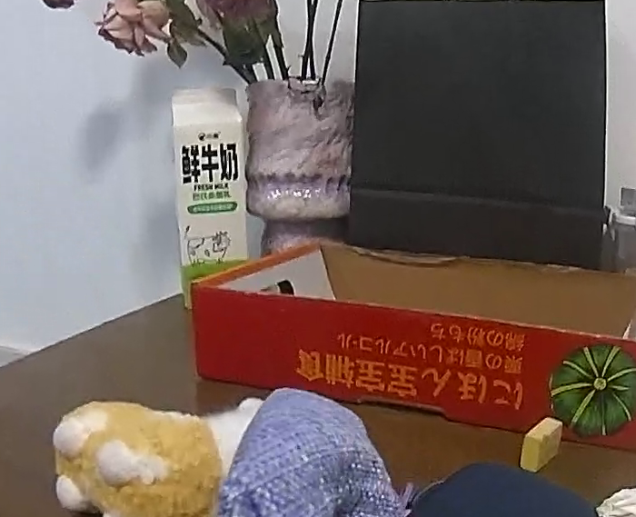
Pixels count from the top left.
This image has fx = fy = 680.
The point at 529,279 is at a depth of 0.60 m.
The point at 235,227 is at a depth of 0.71 m.
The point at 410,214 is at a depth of 0.67 m.
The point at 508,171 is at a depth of 0.62 m.
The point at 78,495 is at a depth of 0.29 m.
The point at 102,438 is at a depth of 0.27 m.
